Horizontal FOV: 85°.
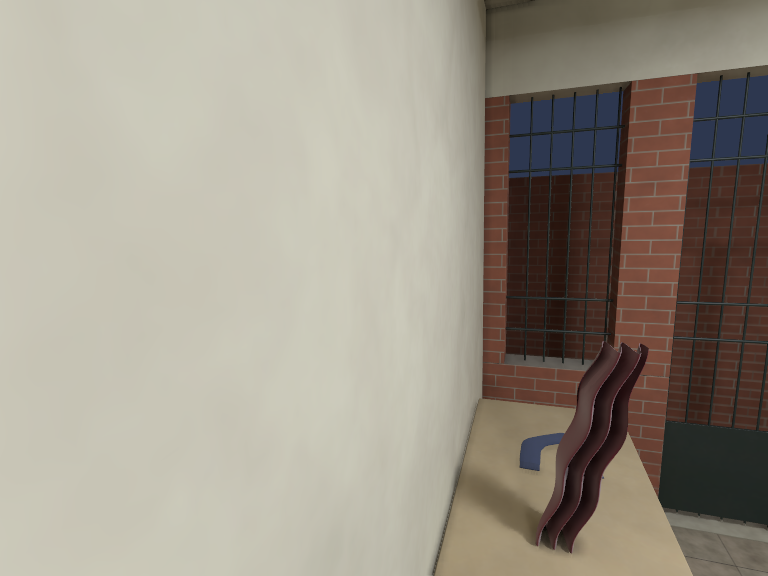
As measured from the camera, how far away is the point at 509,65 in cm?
225.4

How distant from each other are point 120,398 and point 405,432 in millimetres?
723

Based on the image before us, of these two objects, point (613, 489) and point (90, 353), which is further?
point (613, 489)

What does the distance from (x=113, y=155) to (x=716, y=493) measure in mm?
3228

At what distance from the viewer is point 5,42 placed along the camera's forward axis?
0.653ft

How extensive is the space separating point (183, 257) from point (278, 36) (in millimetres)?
255

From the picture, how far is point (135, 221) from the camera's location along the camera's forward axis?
0.27 m

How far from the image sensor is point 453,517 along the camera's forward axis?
142.6 centimetres

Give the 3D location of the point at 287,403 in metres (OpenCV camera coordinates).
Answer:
(-0.104, 0.124, 0.447)

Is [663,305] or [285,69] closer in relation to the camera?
[285,69]

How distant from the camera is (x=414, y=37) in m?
0.89

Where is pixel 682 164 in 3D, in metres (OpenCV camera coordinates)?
(1.497, -0.619, 2.085)

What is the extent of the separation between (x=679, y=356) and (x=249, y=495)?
12.951 ft

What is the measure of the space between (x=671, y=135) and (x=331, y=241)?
226.6 cm

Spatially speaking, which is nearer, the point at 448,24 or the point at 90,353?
the point at 90,353

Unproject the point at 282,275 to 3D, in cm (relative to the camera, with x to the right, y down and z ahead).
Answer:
(-10.5, -1.3, 43.1)

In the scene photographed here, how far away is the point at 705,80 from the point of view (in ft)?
6.98

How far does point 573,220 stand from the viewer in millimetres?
3464

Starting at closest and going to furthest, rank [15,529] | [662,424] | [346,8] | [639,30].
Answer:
[15,529] < [346,8] < [639,30] < [662,424]

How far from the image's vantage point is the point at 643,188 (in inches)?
84.90

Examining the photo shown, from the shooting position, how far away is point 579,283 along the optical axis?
11.598 ft

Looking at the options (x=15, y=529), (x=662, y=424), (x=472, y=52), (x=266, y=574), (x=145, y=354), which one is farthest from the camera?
(x=662, y=424)

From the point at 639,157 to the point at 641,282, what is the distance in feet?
2.14
